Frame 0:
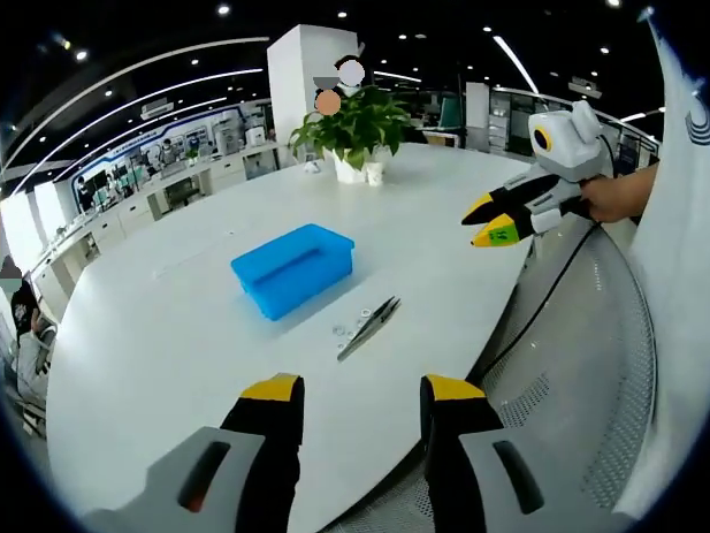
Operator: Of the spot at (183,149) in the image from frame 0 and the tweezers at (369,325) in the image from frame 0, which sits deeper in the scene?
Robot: spot at (183,149) in the image from frame 0
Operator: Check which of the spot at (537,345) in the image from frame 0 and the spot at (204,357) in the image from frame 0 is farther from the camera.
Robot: spot at (204,357) in the image from frame 0
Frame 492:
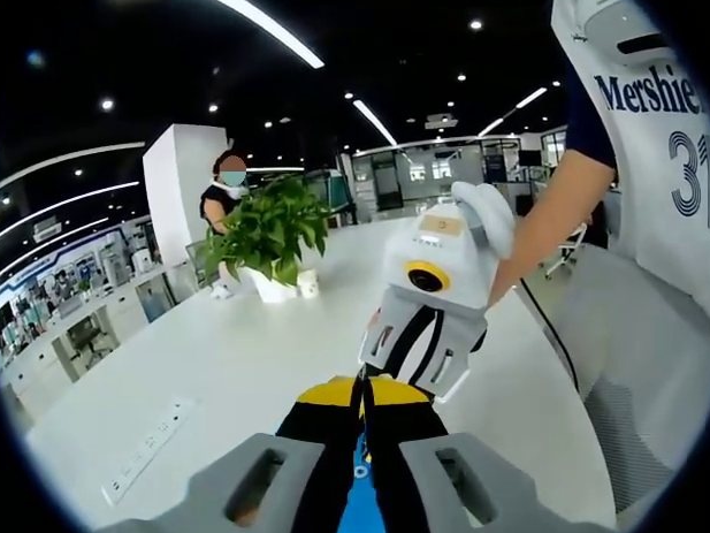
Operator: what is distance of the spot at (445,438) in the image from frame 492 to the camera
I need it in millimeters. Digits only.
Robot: 55
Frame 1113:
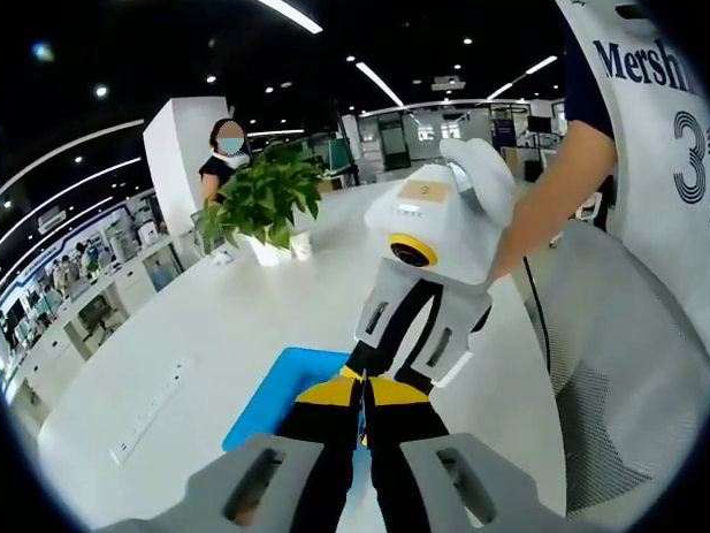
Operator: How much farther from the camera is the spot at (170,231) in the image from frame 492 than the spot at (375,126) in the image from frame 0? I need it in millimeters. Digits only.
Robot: 1926
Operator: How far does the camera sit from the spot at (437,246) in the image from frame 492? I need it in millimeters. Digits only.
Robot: 129
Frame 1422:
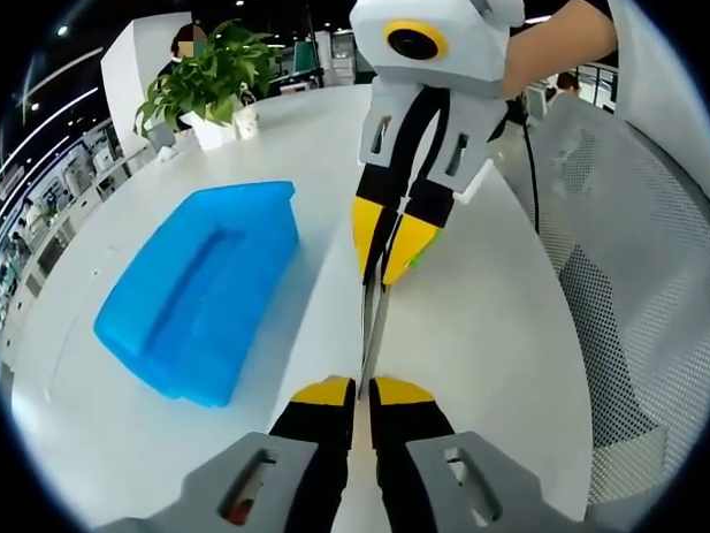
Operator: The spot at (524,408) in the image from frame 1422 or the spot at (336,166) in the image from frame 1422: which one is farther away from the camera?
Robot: spot at (336,166) in the image from frame 1422
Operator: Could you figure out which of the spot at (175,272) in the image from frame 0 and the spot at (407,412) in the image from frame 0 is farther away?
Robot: spot at (175,272) in the image from frame 0
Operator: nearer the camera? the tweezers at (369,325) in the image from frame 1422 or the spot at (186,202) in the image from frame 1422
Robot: tweezers at (369,325) in the image from frame 1422
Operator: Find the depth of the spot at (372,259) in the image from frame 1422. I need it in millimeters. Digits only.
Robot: 154
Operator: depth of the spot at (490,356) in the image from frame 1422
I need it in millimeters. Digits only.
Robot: 122
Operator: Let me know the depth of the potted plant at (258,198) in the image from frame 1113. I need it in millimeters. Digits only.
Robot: 542
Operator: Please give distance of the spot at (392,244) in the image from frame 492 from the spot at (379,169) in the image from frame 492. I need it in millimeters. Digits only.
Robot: 5714
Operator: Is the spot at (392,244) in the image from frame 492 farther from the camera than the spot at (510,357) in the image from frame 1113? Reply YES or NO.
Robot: NO.
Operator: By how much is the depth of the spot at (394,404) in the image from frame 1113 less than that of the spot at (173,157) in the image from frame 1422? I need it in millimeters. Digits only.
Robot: 515
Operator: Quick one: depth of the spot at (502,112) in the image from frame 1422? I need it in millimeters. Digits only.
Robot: 92
